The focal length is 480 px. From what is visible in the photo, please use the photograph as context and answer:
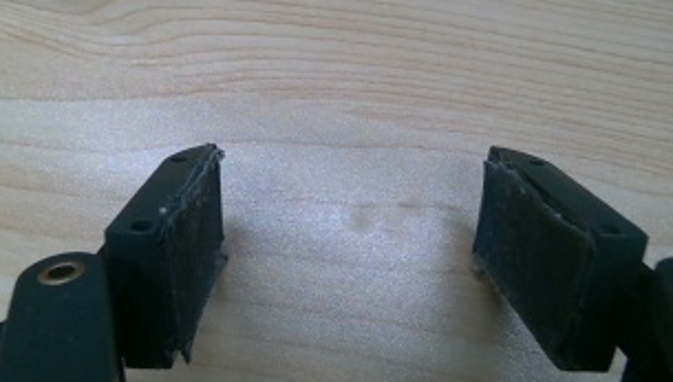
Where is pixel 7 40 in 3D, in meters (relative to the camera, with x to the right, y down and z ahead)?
(-0.093, -0.043, 0.129)

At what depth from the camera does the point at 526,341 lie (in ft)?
0.331

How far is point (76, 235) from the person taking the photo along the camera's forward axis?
0.105 metres

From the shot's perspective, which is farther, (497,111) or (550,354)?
(497,111)

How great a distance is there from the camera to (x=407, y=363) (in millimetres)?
98

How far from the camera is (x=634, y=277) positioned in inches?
2.61

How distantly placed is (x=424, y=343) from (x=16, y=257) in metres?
0.090

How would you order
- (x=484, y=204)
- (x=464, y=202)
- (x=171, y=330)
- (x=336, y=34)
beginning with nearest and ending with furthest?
1. (x=171, y=330)
2. (x=484, y=204)
3. (x=464, y=202)
4. (x=336, y=34)

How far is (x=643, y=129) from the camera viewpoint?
0.126 metres

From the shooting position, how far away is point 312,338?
0.324 feet

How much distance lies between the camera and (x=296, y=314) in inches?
3.96

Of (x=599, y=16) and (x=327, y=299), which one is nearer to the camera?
(x=327, y=299)

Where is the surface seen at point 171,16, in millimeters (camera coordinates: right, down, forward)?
(-49, -51, 136)

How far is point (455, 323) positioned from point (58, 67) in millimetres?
120

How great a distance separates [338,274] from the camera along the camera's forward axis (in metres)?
0.105

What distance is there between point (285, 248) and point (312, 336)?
0.064 feet

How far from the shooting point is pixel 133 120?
11.9cm

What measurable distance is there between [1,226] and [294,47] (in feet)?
0.279

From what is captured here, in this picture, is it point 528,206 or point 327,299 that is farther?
point 327,299

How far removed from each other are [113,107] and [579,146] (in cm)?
11.9

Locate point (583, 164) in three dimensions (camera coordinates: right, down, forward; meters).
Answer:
(0.061, -0.007, 0.120)

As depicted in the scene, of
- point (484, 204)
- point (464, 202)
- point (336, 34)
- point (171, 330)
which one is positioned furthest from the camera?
point (336, 34)

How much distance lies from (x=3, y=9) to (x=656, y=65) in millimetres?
189
